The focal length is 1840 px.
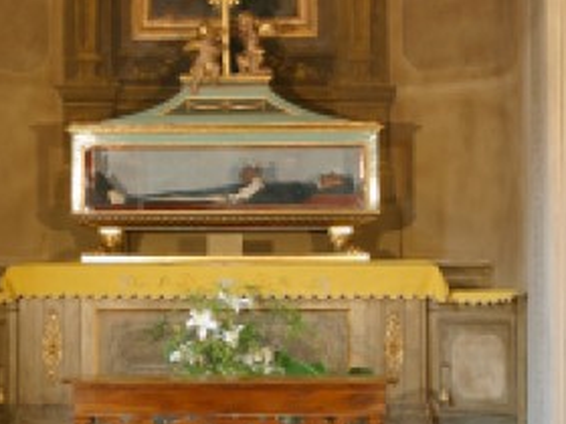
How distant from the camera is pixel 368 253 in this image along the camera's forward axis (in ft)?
41.7

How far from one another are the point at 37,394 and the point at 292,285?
5.85ft

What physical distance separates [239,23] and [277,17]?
513 mm

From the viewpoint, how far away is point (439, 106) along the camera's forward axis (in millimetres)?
12936

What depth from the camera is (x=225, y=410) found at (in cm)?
991

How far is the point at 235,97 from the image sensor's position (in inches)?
476

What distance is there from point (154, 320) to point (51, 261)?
128 centimetres

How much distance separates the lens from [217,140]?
11877 mm

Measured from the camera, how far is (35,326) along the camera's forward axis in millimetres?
11749

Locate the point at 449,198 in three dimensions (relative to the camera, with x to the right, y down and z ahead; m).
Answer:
(1.16, -0.09, 12.85)

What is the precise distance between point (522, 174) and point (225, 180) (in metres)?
1.90

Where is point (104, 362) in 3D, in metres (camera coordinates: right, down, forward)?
(-1.14, 0.96, 11.74)

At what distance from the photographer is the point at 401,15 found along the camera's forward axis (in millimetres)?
13156

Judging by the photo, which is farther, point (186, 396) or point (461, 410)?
point (461, 410)

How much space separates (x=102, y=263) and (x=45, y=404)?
981 mm

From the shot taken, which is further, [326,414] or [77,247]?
[77,247]

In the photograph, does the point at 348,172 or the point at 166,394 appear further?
the point at 348,172

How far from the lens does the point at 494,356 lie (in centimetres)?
1181

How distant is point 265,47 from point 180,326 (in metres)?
2.47

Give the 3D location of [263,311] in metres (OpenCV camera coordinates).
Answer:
(-0.12, 0.63, 11.60)

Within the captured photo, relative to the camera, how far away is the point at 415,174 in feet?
42.5
